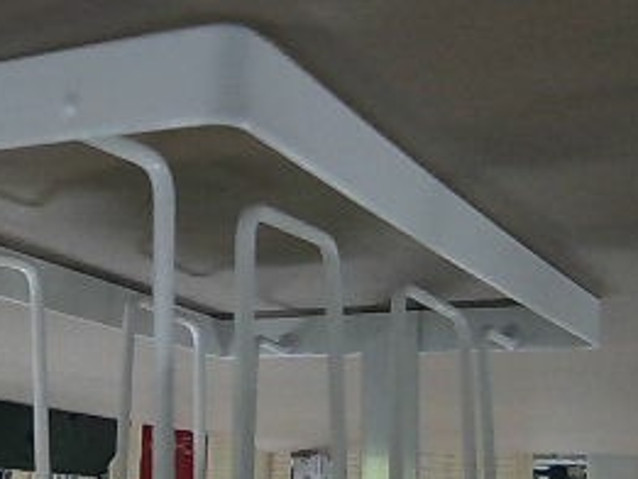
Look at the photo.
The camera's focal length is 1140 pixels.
<question>How far is the surface at (6, 204) from where the picture was taken?
A: 257 millimetres
B: 142 millimetres</question>
<answer>A</answer>
<question>How far is the surface at (541, 272) from where the picture was taken?
A: 295 millimetres
B: 499 millimetres
C: 175 millimetres
D: 104 millimetres</question>
<answer>A</answer>
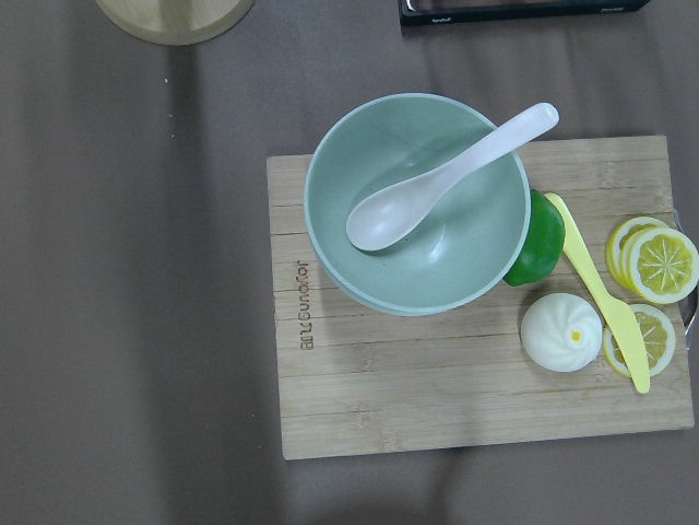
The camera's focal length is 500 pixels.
<question>How far is the surface at (189, 378) from where the picture was taken?
A: 764 millimetres
B: 400 millimetres</question>
<answer>B</answer>
<question>How far is the surface at (440, 321) from where the picture was taken?
A: 227 millimetres
B: 73 millimetres
C: 129 millimetres
D: 402 millimetres</question>
<answer>D</answer>
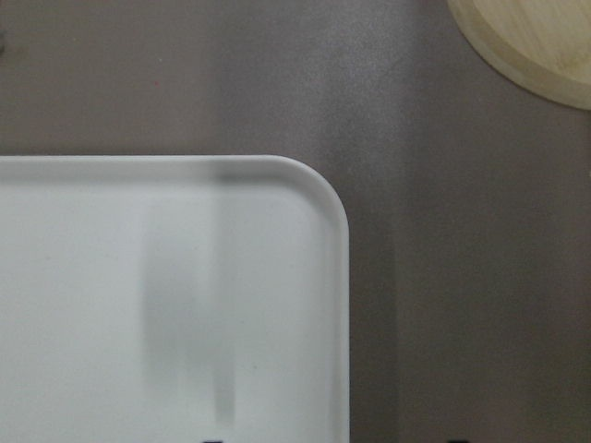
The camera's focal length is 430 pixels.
<question>How far is the surface at (447, 185) from where the picture was taken?
A: 274 millimetres
B: 186 millimetres</question>
<answer>B</answer>
<question>How far is the surface at (223, 413) from where the picture was taken?
A: 324 millimetres
B: 606 millimetres
C: 1133 millimetres
D: 173 millimetres</question>
<answer>D</answer>
